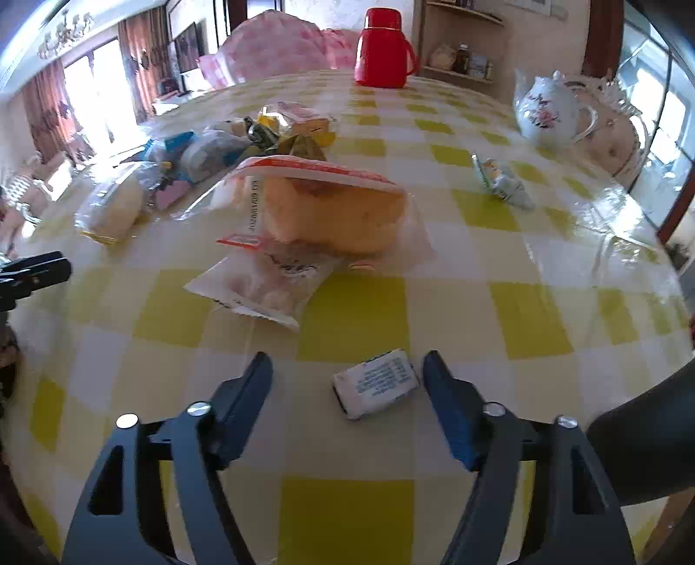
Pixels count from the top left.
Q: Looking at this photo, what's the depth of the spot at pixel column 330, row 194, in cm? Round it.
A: 13
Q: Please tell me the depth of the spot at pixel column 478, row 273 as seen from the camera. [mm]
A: 164
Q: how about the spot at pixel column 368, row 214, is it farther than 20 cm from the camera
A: no
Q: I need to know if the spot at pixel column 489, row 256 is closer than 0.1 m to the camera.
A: no
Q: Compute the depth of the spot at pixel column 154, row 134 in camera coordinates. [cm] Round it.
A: 40
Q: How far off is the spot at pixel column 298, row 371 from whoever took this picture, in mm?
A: 124
